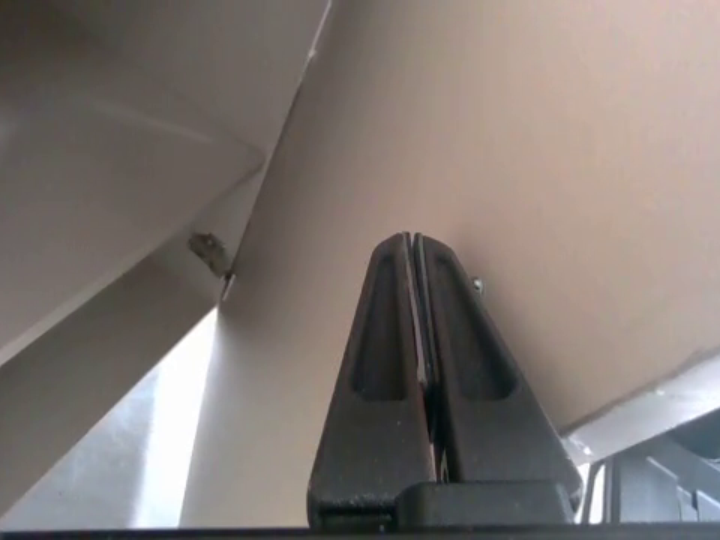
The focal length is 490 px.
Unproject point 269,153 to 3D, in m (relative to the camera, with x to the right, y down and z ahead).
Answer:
(-0.094, -0.121, 0.514)

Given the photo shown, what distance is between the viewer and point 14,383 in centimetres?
55.1

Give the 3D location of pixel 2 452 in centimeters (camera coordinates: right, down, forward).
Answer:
(-37.2, 19.0, 51.3)

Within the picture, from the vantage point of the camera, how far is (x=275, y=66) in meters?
0.451

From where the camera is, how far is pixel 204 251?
63.8 centimetres

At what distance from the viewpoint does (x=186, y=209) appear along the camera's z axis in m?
0.433

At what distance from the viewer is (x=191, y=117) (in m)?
0.506

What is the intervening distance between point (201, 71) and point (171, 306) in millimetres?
339

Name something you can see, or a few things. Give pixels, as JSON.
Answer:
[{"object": "door", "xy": [575, 179]}]

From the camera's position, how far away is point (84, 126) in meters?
0.440

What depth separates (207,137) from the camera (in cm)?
50.0

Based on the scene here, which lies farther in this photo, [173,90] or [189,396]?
[189,396]

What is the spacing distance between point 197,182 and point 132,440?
407 millimetres

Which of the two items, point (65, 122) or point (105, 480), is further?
point (105, 480)

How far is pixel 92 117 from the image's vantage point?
450mm

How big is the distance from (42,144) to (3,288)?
0.461 feet

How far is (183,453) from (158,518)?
8.6 centimetres
